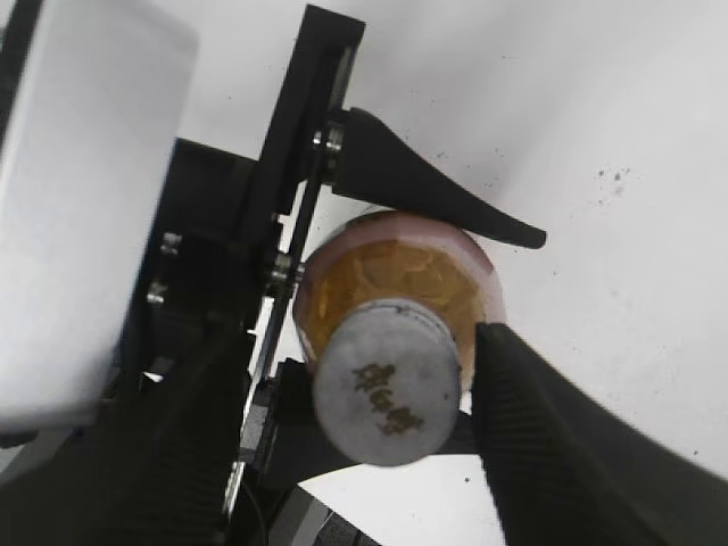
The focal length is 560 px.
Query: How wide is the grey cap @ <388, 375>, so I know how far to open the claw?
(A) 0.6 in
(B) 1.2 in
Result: B
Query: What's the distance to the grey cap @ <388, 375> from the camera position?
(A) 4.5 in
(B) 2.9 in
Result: A
